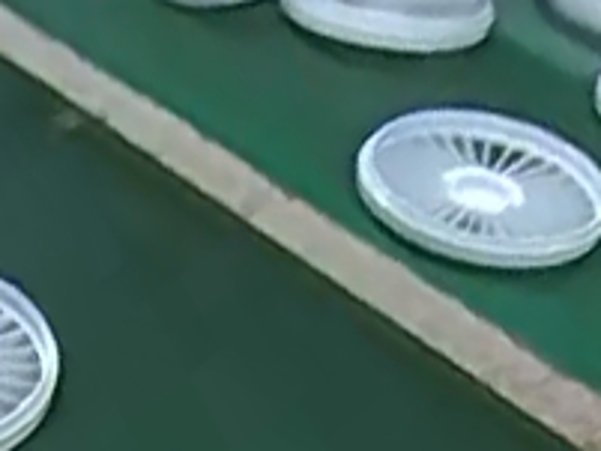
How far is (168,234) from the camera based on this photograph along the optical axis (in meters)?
0.540

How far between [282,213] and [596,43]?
25.0 cm

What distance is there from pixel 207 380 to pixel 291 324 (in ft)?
0.117

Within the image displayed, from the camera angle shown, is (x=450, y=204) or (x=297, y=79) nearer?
(x=450, y=204)

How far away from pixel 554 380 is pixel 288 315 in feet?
0.278

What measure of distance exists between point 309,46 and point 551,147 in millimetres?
168

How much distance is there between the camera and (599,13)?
2.566 ft

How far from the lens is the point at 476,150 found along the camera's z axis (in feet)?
2.076

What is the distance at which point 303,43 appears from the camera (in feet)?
2.504

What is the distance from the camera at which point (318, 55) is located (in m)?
0.767

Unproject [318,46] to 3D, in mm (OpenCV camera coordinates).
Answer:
(8, -81, 762)

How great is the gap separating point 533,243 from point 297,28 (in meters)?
0.184

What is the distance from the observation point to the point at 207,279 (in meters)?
0.527

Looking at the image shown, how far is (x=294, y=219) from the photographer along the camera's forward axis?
0.585 m

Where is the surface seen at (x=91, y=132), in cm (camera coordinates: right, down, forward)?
(-7.5, -3.4, 59.9)

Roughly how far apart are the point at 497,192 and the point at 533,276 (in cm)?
3.4

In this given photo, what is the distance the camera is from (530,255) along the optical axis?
60.3 centimetres

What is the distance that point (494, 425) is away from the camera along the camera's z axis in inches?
19.26

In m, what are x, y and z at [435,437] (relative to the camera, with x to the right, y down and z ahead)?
(0.038, 0.061, 0.482)
